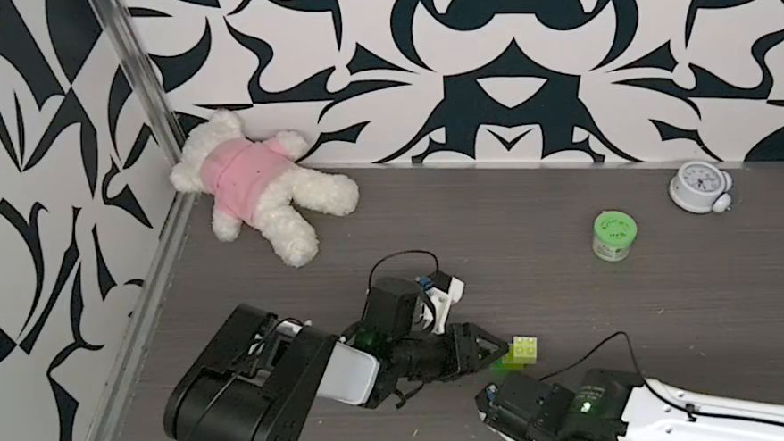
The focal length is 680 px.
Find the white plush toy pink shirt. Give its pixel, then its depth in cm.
(248, 179), 108.0 cm
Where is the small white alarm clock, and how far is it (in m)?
(702, 187), 1.156 m
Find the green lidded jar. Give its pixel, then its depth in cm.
(614, 230), 108.0 cm
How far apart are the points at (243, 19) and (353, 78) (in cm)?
19.1
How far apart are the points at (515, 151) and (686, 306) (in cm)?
42.4
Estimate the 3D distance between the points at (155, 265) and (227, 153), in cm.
23.7
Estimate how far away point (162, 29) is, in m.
1.050
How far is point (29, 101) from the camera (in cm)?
85.4
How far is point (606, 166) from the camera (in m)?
1.269
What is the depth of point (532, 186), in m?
1.222
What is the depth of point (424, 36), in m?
1.069
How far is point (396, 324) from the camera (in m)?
0.825
